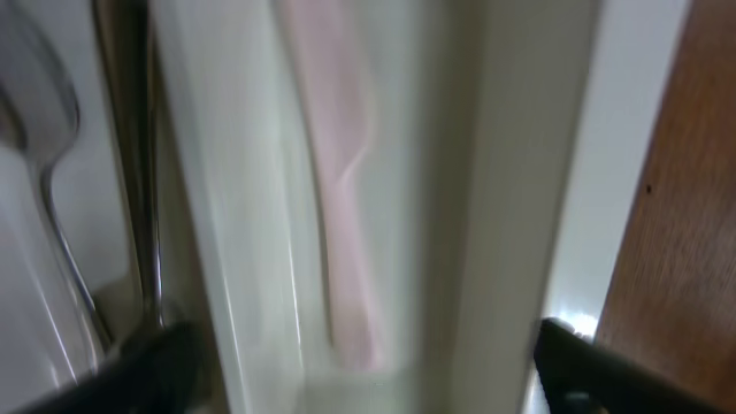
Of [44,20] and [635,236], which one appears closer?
[44,20]

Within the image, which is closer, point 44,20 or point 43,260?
point 44,20

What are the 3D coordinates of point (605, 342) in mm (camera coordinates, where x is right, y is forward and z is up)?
(120, 187, -68)

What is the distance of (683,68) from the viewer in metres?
0.141

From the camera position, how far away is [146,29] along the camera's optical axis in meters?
0.120

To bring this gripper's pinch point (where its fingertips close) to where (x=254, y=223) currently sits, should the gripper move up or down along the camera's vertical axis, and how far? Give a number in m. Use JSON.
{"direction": "up", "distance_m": 0.027}

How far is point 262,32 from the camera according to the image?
123 millimetres

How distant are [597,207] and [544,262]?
0.032 meters

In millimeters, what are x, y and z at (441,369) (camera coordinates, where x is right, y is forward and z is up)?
(35, 182, -79)

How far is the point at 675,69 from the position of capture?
140 mm

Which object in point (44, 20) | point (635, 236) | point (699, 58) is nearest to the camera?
point (44, 20)

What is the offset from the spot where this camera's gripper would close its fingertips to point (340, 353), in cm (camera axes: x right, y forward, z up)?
(-1.2, 7.9, -3.4)

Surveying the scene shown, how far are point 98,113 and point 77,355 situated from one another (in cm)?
11.1

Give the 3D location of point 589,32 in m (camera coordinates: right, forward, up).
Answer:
(0.078, 0.131, 0.062)

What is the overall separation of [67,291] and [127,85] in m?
0.091

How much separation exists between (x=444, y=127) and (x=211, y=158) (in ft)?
0.286

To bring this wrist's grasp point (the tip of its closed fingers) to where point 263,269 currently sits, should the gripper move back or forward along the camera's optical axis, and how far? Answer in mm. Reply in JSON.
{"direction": "forward", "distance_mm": 61}

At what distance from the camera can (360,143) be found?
5.51 inches

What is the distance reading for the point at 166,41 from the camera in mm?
122

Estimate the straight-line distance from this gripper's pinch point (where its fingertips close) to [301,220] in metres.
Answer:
0.066

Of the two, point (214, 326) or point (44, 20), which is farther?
point (214, 326)

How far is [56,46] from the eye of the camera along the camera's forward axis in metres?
0.120

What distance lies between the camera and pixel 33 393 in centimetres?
16.6

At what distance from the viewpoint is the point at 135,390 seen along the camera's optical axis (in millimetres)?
68

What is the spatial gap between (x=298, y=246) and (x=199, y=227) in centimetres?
3.9

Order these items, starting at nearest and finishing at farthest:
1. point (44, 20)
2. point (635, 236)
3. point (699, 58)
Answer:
1. point (44, 20)
2. point (699, 58)
3. point (635, 236)
